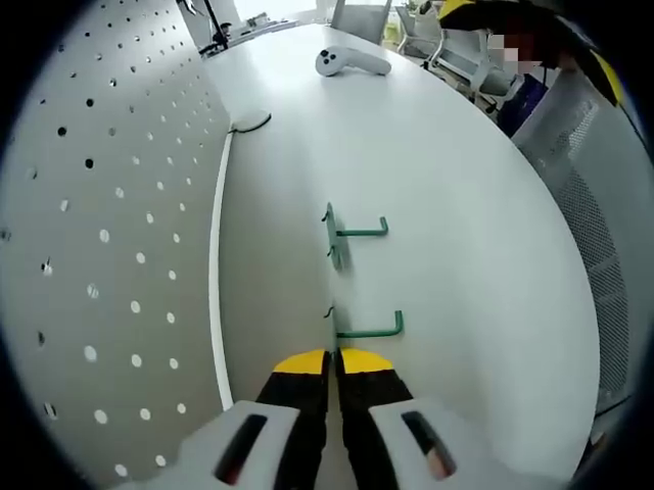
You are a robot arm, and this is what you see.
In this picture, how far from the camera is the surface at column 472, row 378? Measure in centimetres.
Maybe 9.9 centimetres.

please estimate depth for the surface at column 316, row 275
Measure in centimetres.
14.5 centimetres.

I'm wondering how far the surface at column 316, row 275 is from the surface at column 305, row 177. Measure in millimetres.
Around 91 millimetres.

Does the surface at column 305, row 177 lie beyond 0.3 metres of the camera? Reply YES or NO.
NO

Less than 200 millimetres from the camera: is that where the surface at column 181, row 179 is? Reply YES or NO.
YES

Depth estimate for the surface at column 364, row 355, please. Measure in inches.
It's about 3.6 inches away.

